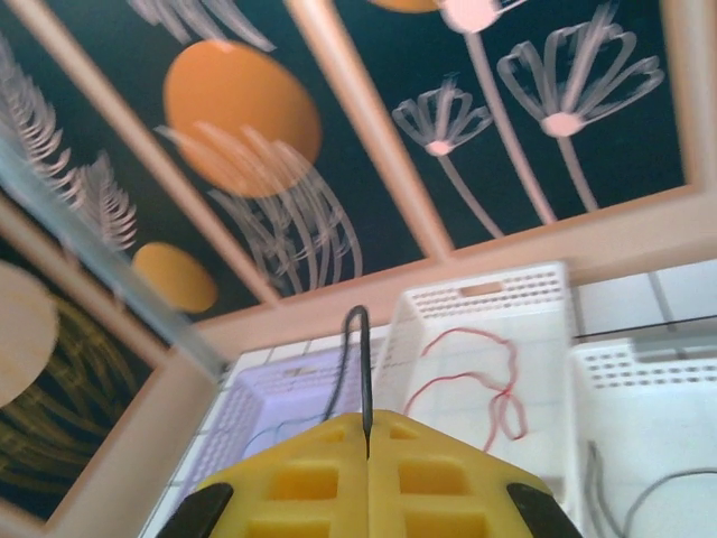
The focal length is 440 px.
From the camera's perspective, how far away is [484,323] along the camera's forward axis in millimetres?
688

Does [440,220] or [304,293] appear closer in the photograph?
[440,220]

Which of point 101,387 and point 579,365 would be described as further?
point 101,387

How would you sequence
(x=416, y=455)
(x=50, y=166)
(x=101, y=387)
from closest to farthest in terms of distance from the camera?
(x=416, y=455) → (x=50, y=166) → (x=101, y=387)

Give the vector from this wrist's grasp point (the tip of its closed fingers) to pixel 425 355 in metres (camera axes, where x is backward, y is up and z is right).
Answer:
(-0.610, -0.096, 0.104)

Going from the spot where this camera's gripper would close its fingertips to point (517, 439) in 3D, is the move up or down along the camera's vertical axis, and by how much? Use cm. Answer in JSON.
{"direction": "down", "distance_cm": 16.3}

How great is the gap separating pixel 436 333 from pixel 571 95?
1.283 feet

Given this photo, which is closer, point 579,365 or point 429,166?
point 579,365

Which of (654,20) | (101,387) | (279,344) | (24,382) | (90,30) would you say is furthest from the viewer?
(279,344)

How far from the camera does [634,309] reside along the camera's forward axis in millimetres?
578

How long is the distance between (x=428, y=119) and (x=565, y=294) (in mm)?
287

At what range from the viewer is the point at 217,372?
102.3cm

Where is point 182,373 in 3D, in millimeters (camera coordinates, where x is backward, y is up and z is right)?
(-962, -218, -385)

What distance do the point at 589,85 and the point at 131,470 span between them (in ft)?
3.119

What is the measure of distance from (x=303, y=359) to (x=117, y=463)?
1.351ft

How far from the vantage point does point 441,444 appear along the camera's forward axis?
0.075 metres

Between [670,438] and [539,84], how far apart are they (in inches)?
15.90

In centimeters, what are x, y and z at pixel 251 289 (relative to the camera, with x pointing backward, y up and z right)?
(-85.2, -3.1, -20.5)

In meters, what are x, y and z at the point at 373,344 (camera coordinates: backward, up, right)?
(-0.796, -0.127, 0.028)

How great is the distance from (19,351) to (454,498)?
87.1 cm

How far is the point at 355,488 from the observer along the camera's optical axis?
0.063 m

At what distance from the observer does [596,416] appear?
0.491 metres

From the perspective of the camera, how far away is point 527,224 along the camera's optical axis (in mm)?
628

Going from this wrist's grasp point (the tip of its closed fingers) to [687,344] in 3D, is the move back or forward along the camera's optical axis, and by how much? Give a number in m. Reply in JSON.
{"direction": "forward", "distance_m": 0.338}

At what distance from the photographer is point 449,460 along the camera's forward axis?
0.231 feet

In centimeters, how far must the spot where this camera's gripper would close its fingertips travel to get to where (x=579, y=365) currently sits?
46.7

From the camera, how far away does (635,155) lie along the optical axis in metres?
0.533
